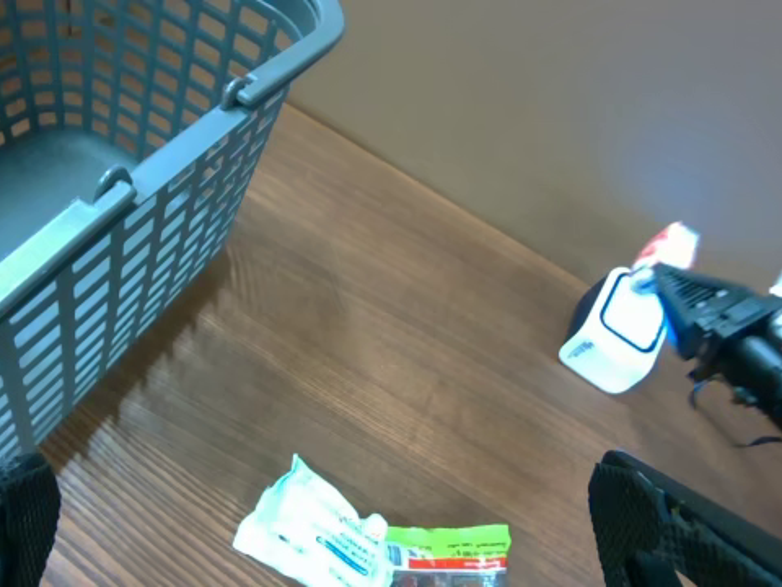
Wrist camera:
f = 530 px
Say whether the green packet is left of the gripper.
no
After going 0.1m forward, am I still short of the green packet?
yes
